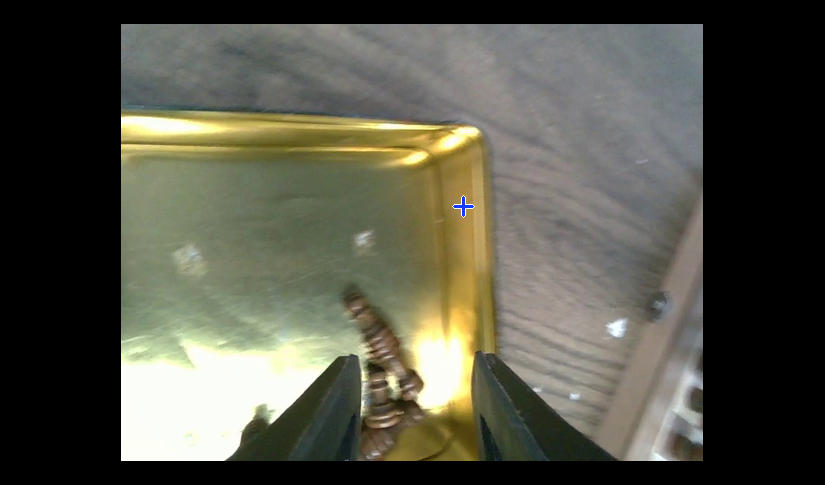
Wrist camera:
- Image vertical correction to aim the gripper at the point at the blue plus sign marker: up
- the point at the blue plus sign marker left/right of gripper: right
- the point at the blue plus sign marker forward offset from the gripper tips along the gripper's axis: 0.089 metres
